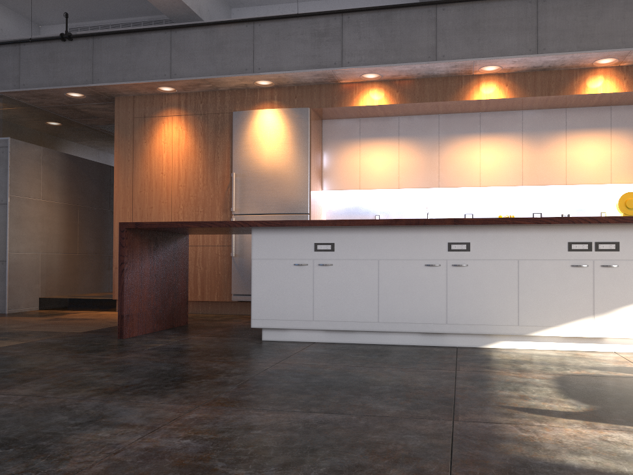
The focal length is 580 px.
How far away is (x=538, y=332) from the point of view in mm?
4109

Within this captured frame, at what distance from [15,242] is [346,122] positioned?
14.3 ft

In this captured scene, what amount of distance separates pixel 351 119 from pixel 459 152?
140cm

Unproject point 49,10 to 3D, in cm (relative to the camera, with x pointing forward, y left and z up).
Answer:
(791, 354, 301)

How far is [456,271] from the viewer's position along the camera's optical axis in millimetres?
4272

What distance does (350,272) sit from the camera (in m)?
4.47

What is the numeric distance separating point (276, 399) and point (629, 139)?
5.64 meters

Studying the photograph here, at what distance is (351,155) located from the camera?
723 centimetres

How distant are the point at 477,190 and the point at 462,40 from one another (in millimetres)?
1897

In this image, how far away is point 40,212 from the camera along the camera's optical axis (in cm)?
773

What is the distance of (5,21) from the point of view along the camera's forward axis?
7820 mm

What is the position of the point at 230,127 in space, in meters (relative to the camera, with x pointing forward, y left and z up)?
(7.05, 1.04, 1.33)

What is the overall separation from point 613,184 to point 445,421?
17.4 ft

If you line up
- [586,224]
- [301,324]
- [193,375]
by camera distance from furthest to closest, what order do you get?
[301,324]
[586,224]
[193,375]

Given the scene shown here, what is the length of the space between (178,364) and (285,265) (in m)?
1.31

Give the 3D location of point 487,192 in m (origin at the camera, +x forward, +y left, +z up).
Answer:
(7.03, -2.10, 0.55)

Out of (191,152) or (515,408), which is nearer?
(515,408)

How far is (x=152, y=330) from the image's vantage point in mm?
5224

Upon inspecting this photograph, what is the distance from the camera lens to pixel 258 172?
6.87m

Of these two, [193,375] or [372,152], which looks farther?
[372,152]

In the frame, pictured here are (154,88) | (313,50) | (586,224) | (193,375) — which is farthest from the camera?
(154,88)

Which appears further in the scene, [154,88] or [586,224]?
[154,88]

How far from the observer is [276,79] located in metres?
6.65
